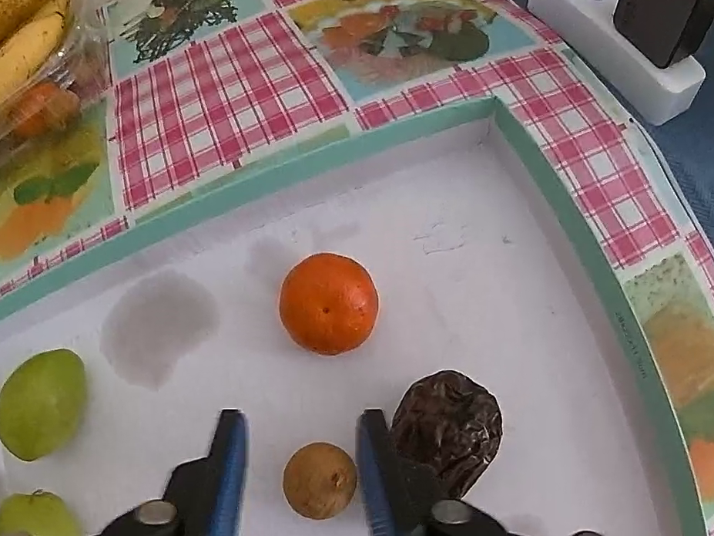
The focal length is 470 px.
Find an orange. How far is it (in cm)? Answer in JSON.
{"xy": [327, 299], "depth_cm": 15.6}
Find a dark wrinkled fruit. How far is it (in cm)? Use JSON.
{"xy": [447, 421], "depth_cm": 13.2}
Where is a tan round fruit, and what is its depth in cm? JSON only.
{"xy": [319, 477], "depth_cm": 14.4}
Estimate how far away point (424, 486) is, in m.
0.08
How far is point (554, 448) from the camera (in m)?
0.15
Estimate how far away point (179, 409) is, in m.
0.18
